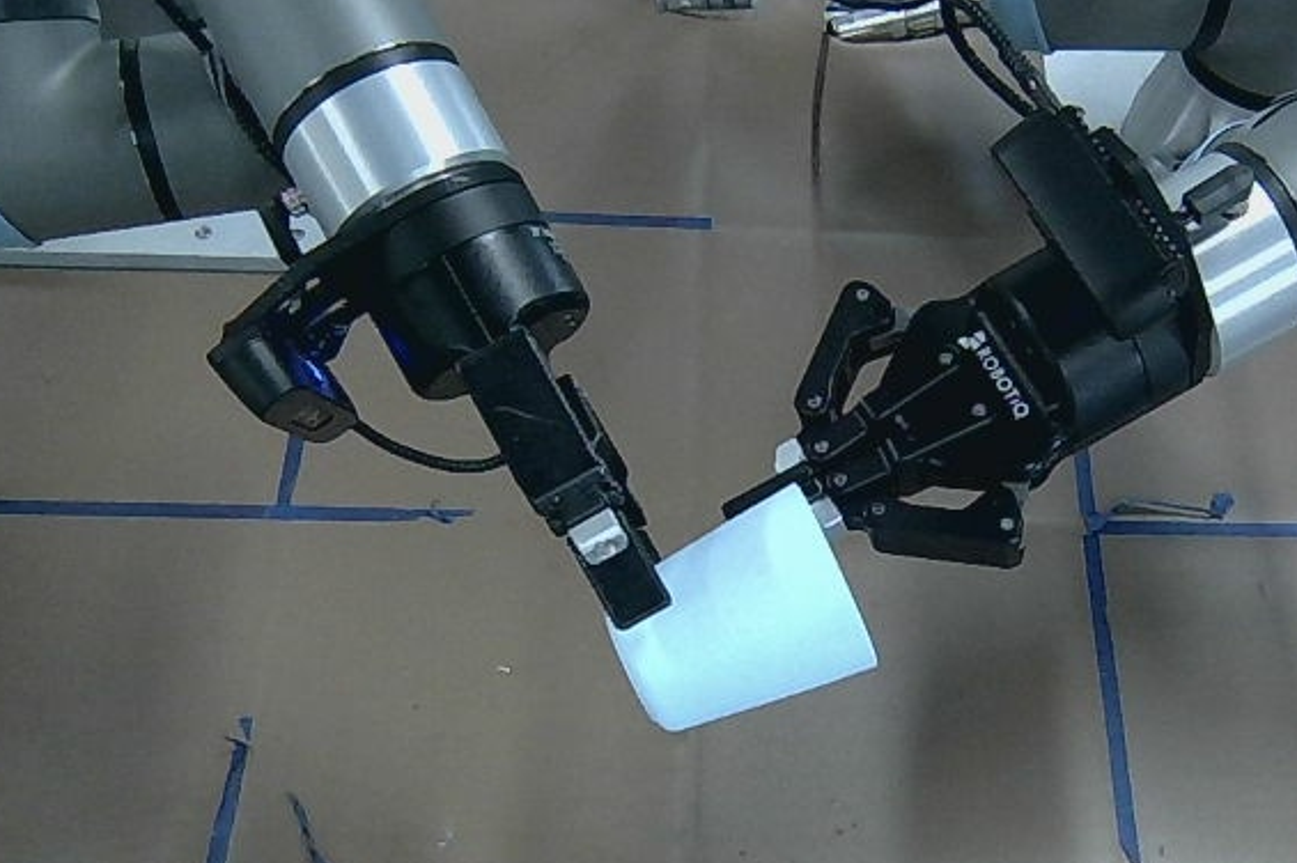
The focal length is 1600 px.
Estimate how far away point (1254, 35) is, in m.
0.981
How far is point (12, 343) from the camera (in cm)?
101.3
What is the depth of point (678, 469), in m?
0.988
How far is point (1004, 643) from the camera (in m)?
0.940
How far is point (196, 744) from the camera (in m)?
0.882
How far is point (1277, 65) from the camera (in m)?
1.001
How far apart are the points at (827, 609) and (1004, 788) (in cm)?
35.1
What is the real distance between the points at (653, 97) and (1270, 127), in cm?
65.7
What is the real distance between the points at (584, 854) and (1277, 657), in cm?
41.8
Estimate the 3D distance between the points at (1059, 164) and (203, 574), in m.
0.608
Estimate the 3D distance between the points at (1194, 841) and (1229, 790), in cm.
4.1
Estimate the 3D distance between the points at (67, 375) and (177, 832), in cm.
32.8
